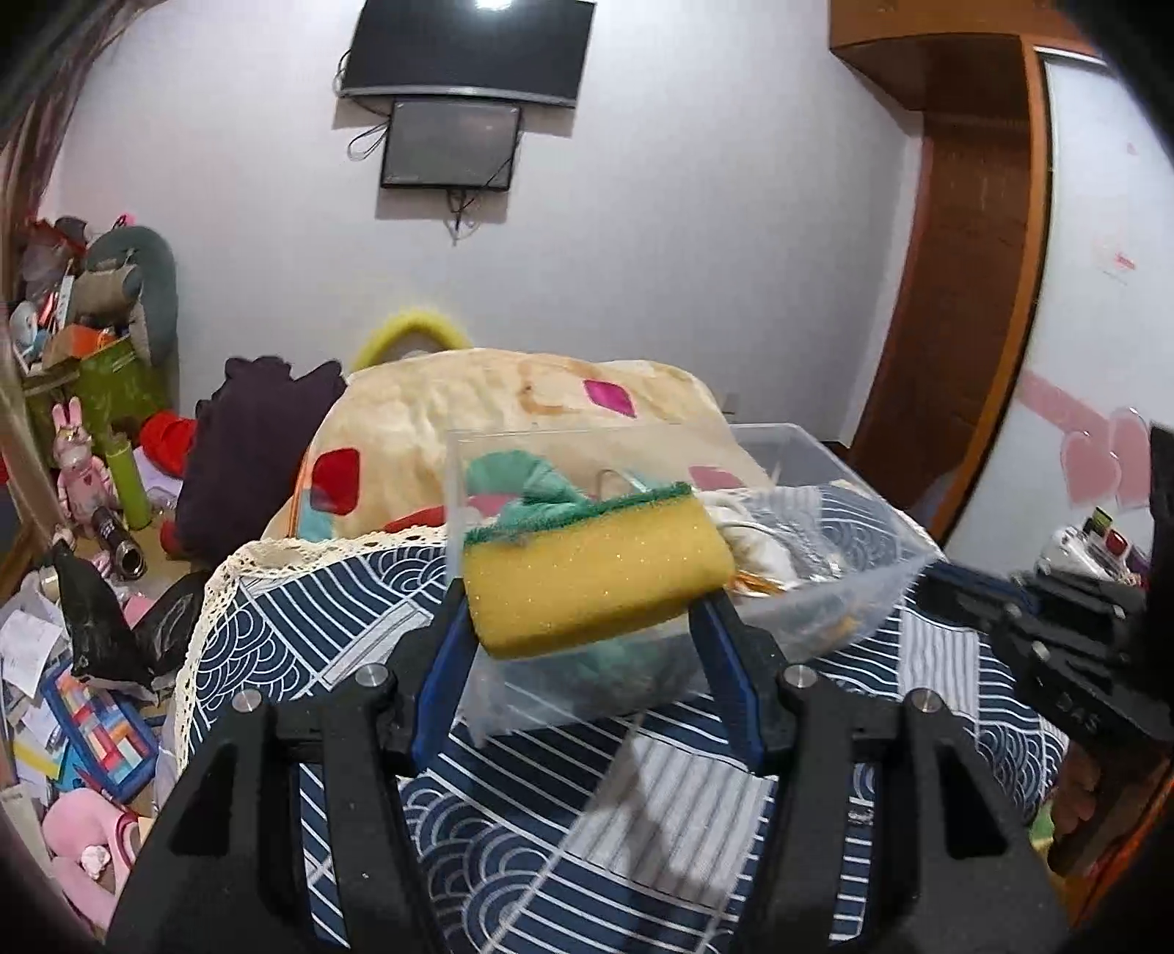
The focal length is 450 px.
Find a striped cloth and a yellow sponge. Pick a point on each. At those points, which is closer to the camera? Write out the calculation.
Striped cloth: pixel (596, 836), depth ~ 14.2 cm
Yellow sponge: pixel (625, 564), depth ~ 10.8 cm
Depths: 10.8 < 14.2
Closer to the camera: yellow sponge
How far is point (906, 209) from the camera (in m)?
1.556
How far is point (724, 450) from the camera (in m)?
0.324
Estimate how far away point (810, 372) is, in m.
1.951
